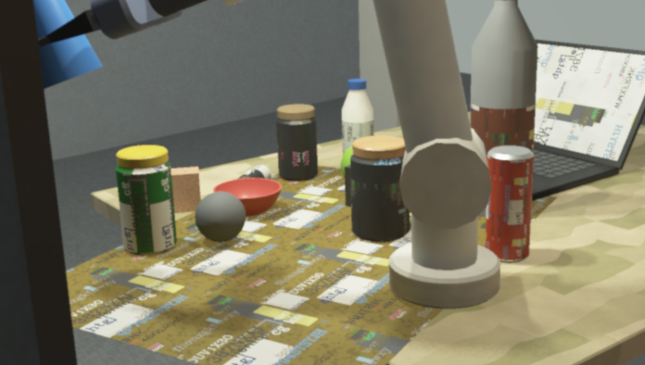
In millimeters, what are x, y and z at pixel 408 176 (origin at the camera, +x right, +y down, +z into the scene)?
(89, -6, 878)

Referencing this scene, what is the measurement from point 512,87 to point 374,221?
25.7cm

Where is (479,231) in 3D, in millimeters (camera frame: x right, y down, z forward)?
(209, 65, 1132)

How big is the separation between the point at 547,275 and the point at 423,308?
173 millimetres

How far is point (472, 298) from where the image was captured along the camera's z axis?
0.904m

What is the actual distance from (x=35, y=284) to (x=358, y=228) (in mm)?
694

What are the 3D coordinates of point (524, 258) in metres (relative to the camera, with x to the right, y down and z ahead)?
(0.244, 0.092, 1.027)

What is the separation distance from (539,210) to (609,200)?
4.58 inches

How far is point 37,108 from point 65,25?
19.11 inches

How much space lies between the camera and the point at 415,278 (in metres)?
0.908

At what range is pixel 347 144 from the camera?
136.7 cm

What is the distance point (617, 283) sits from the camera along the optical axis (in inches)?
37.72

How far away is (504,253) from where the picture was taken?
1.018 meters

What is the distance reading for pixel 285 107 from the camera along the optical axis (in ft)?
4.493

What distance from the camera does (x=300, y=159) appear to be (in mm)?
1360

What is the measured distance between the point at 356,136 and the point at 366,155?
0.288 m

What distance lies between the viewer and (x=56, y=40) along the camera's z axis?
0.889 metres

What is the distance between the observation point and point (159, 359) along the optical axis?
248.5 centimetres
